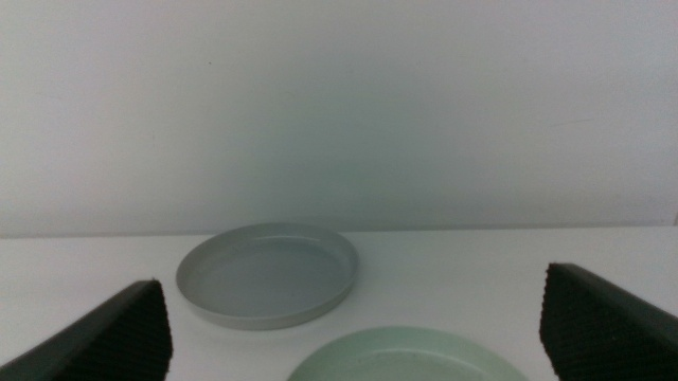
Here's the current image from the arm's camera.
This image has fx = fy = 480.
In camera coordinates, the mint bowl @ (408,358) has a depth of 39.5 cm.
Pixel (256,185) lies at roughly 65.2 cm from the camera.
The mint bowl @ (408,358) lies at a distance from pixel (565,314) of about 30.9 cm.
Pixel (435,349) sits 40.5 cm from the camera.
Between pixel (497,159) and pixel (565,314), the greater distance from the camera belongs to pixel (497,159).
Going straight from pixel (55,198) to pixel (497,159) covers 59.4 cm.
